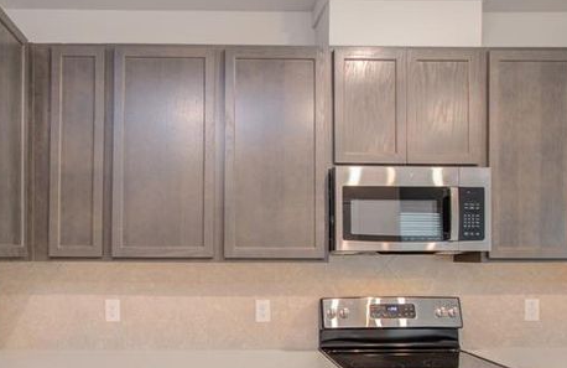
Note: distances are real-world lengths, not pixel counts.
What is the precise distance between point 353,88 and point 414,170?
0.46 meters

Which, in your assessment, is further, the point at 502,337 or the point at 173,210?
the point at 502,337

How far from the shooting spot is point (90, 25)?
292cm

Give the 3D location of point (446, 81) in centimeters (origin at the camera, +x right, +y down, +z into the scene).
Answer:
(73, -46, 274)

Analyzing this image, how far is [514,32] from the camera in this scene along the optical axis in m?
3.22

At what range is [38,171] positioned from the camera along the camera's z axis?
8.13 feet

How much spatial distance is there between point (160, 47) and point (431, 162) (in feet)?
4.43

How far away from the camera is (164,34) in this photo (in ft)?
9.71

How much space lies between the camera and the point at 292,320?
9.30 feet

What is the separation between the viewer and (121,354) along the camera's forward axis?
2.60 m

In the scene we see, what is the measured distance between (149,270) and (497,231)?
5.53 ft

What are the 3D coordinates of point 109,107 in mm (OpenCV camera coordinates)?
(-806, -349, 2556)

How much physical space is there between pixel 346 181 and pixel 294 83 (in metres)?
0.51

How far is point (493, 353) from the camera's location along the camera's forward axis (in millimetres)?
2753

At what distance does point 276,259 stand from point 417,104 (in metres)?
0.96

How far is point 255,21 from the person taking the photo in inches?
120

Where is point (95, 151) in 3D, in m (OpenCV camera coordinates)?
(-0.87, -0.15, 2.52)

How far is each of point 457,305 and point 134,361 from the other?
1634mm

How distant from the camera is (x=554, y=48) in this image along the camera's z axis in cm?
282
